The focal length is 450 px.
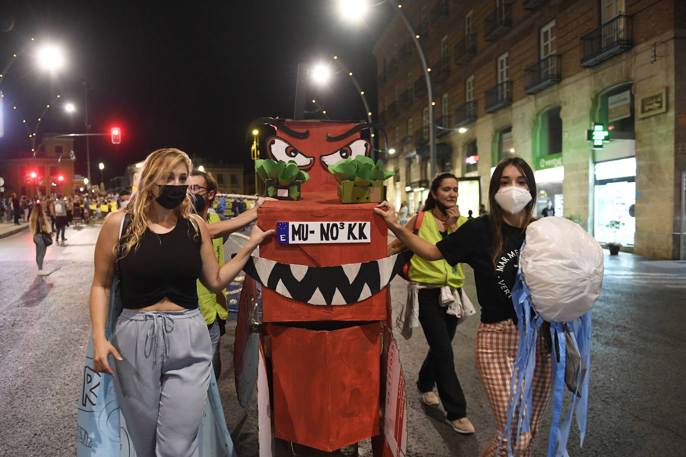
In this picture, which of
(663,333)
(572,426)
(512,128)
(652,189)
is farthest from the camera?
(512,128)

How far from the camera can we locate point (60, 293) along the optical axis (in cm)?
861

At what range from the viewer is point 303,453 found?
3068 millimetres

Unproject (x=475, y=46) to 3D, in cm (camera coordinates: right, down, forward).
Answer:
(713, -983, 2456)

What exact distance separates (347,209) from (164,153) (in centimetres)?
101

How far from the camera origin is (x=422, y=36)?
32.6m

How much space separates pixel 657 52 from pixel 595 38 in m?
2.68

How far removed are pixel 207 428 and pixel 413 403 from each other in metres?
2.15

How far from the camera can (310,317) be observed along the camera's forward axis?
2.55m

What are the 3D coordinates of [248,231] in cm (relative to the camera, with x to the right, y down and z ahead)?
(-147, 4, 709)

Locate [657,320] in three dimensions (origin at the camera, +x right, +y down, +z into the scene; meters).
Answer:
(4.64, 1.36, 6.71)

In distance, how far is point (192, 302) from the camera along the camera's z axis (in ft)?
7.77

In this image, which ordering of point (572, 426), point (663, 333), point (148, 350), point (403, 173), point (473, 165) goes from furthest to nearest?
point (403, 173)
point (473, 165)
point (663, 333)
point (572, 426)
point (148, 350)

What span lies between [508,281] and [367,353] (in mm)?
876

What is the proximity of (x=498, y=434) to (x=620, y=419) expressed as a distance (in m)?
1.95

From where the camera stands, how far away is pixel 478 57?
973 inches

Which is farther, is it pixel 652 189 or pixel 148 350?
pixel 652 189

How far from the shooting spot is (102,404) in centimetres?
226

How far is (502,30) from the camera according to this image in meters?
21.4

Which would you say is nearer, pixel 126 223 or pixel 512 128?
pixel 126 223

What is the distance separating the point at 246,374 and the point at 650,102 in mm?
15654

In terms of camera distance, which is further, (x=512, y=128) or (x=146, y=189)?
(x=512, y=128)

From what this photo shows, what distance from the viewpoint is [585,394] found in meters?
2.38
